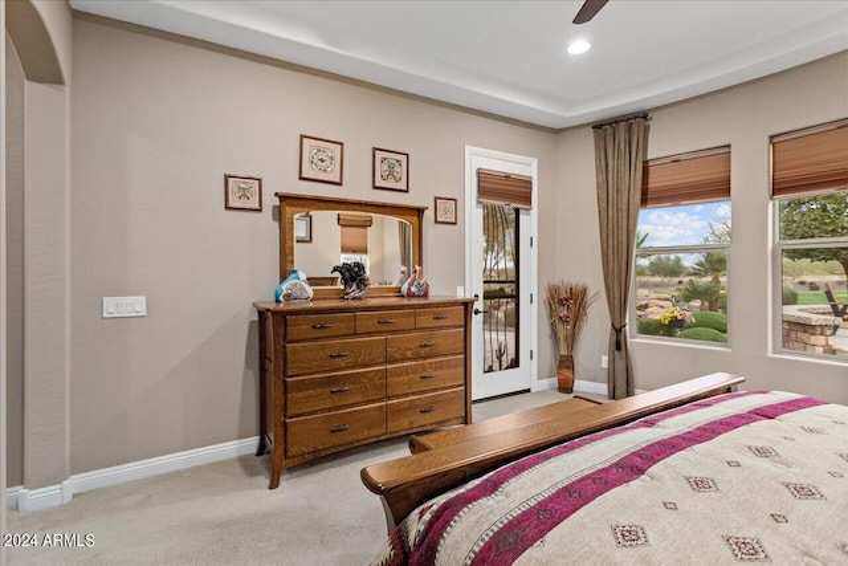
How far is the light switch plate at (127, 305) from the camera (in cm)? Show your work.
Endpoints: (101, 307), (147, 306)
True span: about 27.5 cm
Span in pixels = sqrt((147 - 101)^2 + (307 - 306)^2) = 46 px
Focal length: about 430 px
Distance = focal length * true span / span in pixels = 430 * 27.5 / 46 = 257.1 cm
